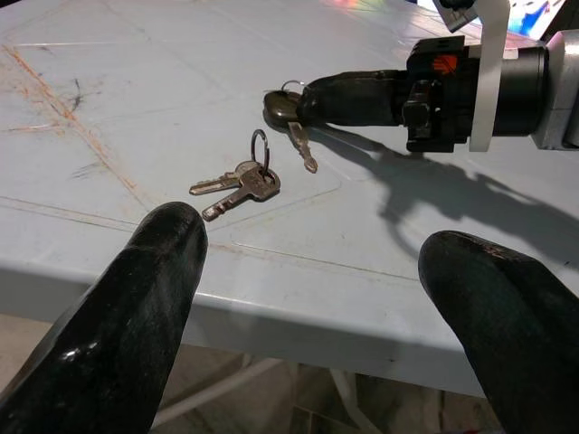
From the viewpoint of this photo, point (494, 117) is 18.9 centimetres away.
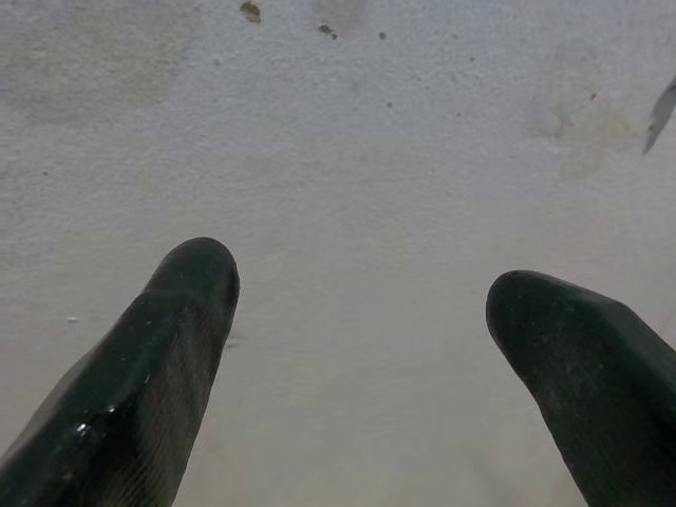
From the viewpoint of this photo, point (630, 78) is 26.4 centimetres away.
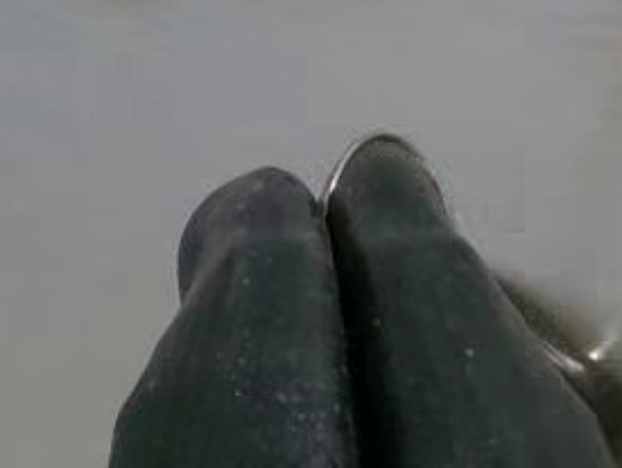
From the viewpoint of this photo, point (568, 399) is 6.9 centimetres away.
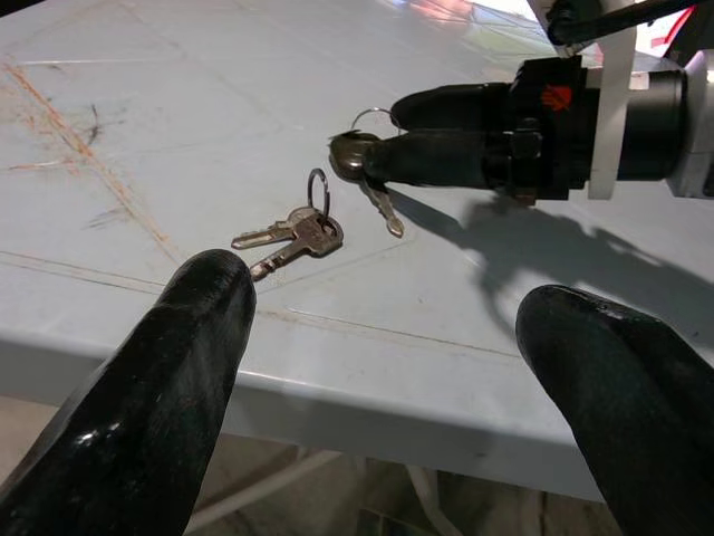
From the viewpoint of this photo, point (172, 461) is 6.4 centimetres away.
